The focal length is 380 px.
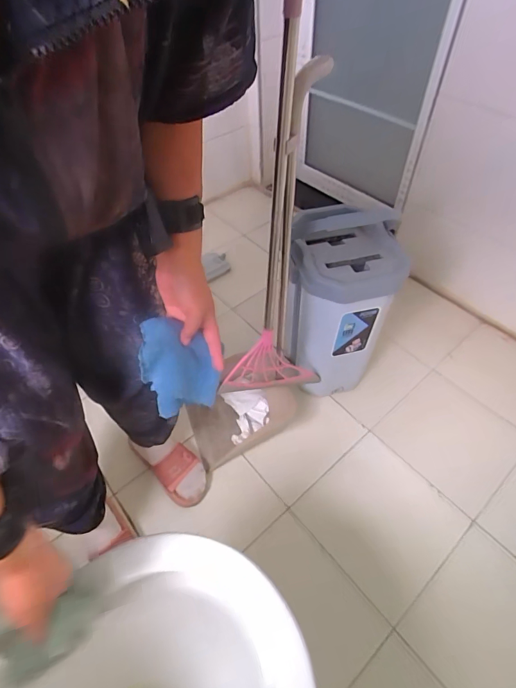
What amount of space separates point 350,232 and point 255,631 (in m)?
0.78

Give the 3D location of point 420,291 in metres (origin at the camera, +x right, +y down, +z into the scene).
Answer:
(0.548, -0.179, 1.282)

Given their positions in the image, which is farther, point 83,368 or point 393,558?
point 393,558

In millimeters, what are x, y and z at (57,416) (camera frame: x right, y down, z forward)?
(-284, 102, 537)

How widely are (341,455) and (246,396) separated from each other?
0.30m

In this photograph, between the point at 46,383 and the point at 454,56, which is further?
the point at 454,56

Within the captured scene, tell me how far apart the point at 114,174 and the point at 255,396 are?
2.617 feet

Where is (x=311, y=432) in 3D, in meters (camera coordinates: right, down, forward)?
(0.145, 0.240, 1.023)

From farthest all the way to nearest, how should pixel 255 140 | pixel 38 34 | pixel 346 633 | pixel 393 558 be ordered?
1. pixel 255 140
2. pixel 393 558
3. pixel 346 633
4. pixel 38 34

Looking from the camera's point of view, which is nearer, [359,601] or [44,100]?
[44,100]

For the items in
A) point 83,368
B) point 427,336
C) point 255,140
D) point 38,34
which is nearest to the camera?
point 38,34

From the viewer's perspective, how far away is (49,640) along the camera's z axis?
1.276 feet

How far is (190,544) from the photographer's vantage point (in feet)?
1.67

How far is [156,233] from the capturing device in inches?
16.15

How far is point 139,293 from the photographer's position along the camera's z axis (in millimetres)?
567

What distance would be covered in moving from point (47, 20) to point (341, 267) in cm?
65.9

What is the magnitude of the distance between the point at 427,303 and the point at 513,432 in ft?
1.58

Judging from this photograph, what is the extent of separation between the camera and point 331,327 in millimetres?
849

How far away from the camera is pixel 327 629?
0.75 metres

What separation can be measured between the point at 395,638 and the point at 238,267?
1.35m

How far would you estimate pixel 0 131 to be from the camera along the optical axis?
191 mm

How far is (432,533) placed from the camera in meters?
0.86

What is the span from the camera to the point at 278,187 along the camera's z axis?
544 mm
